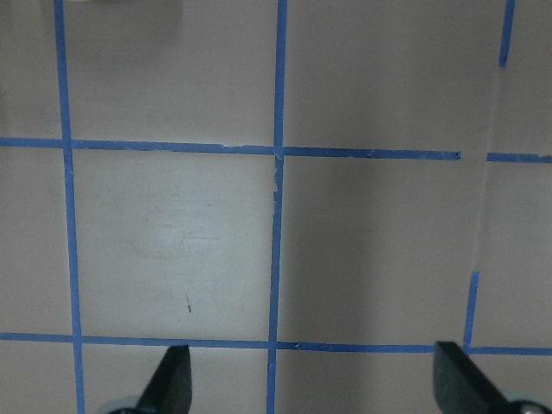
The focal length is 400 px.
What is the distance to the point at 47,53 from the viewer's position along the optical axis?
434 millimetres

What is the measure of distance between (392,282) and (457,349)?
1.165ft

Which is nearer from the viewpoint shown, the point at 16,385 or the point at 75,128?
the point at 75,128

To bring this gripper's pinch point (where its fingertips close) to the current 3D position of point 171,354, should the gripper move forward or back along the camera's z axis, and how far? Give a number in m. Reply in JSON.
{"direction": "back", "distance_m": 0.024}

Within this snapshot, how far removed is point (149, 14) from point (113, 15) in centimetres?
3.9

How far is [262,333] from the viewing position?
19.39 inches

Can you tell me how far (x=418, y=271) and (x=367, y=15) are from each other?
0.296 m

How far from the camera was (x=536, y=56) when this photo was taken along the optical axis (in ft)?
1.423

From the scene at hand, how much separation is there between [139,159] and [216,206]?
0.102m

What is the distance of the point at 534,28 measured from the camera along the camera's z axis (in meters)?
0.428

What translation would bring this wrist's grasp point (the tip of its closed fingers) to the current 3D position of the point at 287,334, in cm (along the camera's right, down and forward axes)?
(-0.2, 10.0, 33.2)

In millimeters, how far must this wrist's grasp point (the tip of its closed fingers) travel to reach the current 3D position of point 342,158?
321

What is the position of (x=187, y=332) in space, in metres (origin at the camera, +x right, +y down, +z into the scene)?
(-0.114, 0.156, 0.492)

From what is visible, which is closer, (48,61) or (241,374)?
(48,61)

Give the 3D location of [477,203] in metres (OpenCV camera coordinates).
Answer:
(0.230, -0.003, 0.463)

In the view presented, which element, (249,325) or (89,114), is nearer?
(89,114)

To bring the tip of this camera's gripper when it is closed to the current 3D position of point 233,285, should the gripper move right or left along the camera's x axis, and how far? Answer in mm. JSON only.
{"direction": "left", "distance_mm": 68}

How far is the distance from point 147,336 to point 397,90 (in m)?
0.416

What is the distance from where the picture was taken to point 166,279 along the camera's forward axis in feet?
1.575

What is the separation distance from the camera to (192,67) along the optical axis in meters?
0.437

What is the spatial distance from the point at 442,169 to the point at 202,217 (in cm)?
28.3

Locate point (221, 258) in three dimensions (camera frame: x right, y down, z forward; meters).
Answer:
(-0.070, 0.062, 0.475)

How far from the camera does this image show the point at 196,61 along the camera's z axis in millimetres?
436

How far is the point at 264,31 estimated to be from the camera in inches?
16.93

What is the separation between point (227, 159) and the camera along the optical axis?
1.492 ft
